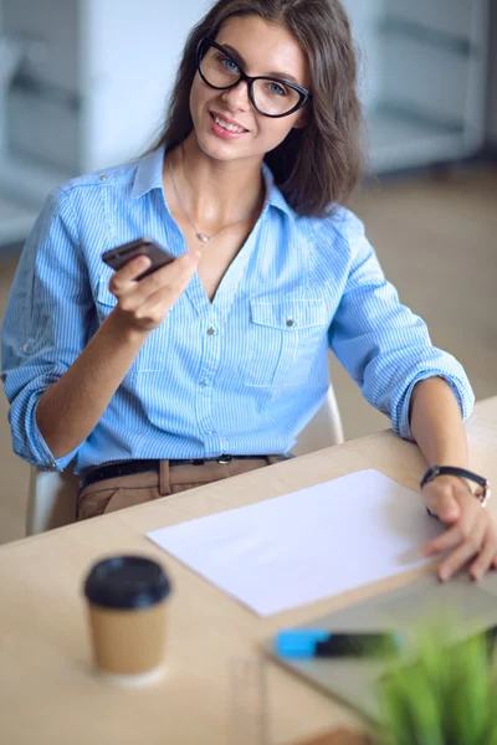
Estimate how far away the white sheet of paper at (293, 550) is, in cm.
179.4
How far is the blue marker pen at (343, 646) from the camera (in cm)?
163.5
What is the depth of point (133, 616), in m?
1.574
